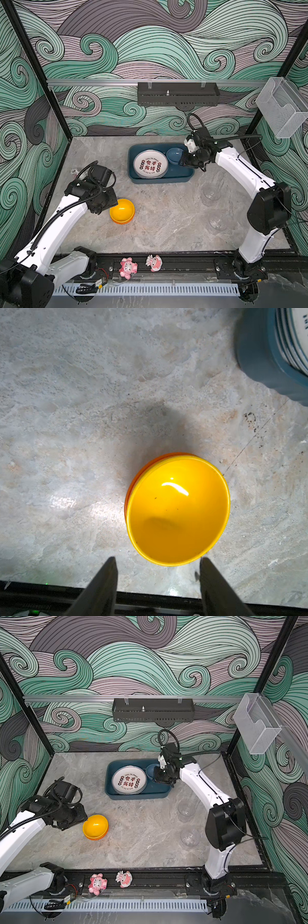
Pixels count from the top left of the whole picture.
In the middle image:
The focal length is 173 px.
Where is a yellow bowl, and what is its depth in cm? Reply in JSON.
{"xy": [178, 511], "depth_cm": 22.1}
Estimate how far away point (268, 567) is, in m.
0.31
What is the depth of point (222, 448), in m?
0.25
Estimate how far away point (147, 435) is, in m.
0.22
